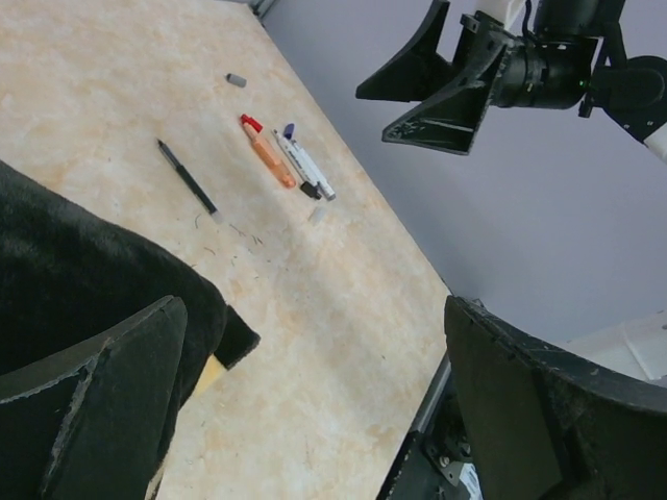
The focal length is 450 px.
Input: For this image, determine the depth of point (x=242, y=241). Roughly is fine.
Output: Approximately 53 centimetres
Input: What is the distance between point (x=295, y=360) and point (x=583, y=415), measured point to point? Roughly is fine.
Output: Approximately 45 centimetres
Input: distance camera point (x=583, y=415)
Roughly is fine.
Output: Approximately 7 centimetres
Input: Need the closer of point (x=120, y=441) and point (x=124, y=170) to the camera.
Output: Point (x=120, y=441)
